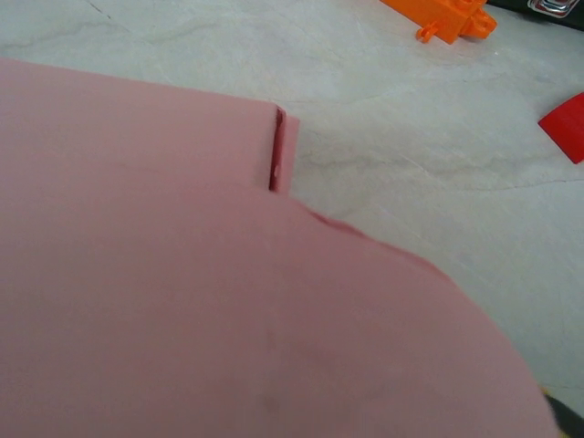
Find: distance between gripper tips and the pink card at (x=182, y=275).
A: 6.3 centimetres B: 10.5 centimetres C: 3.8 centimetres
A
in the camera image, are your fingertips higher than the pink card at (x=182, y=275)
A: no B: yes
A
